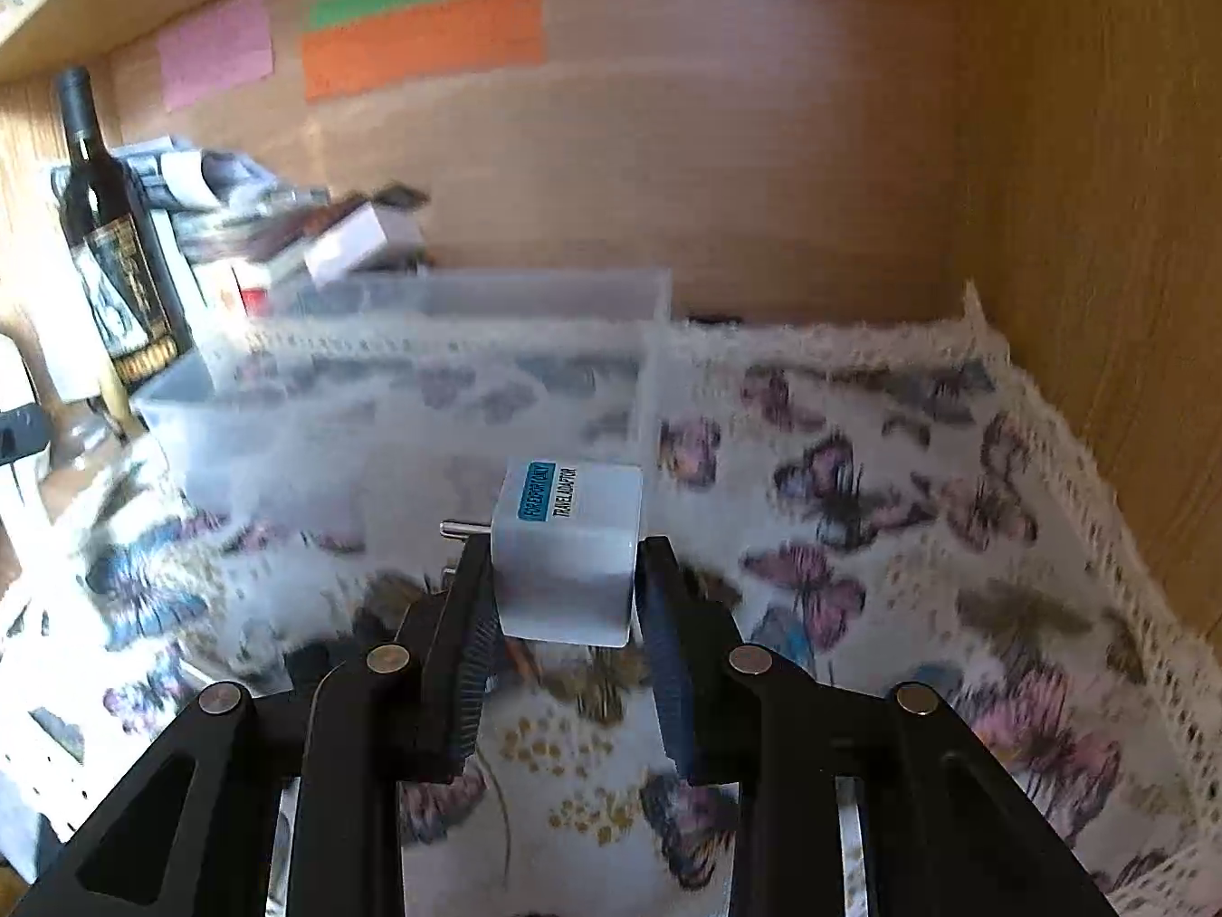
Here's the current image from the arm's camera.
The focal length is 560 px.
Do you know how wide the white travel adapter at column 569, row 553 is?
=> 1.1 inches
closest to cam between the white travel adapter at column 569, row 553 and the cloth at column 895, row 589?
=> the white travel adapter
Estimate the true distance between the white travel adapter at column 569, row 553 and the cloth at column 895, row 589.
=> 6.5 inches
